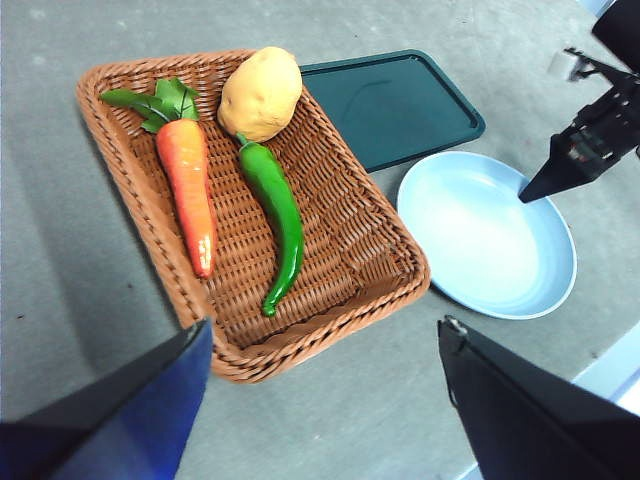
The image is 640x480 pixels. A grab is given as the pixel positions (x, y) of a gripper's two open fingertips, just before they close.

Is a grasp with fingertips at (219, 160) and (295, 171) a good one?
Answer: No

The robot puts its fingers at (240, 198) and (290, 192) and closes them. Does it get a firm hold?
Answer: Yes

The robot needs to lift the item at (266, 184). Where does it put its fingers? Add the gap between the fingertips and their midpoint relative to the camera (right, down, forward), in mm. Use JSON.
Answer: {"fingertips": [[257, 229], [306, 227]], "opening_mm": 45, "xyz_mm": [-40, -11, 401]}

